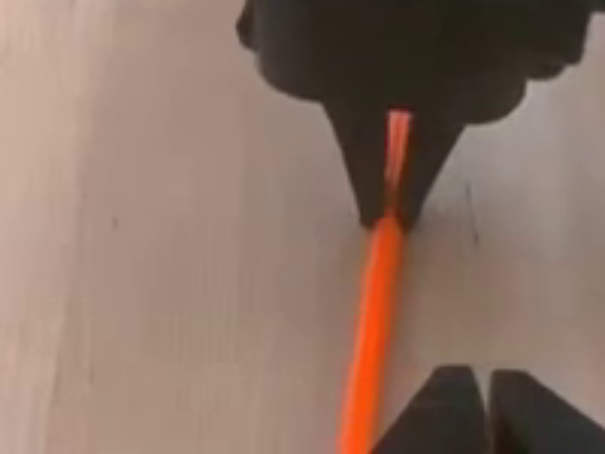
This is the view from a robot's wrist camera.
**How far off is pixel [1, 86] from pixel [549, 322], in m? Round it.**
Looks like 0.19 m.

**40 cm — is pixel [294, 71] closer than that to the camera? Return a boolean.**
True

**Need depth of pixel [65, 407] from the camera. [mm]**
Around 256 mm.

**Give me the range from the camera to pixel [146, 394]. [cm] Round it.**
The camera is 26 cm from pixel [146, 394].

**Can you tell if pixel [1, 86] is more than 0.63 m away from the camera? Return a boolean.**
False

